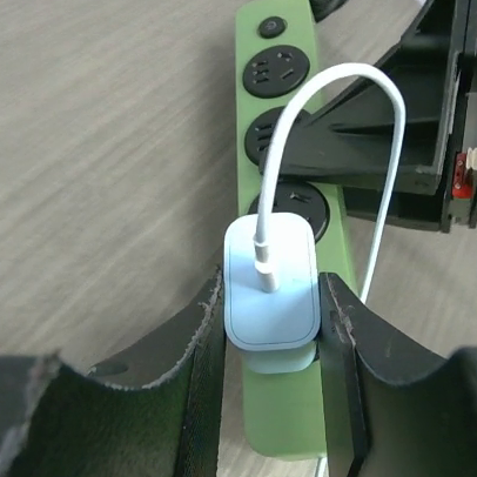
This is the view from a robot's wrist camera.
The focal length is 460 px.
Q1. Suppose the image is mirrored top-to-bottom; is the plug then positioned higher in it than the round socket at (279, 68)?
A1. Yes.

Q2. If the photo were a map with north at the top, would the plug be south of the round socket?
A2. Yes.

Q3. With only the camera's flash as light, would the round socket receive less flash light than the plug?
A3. Yes.

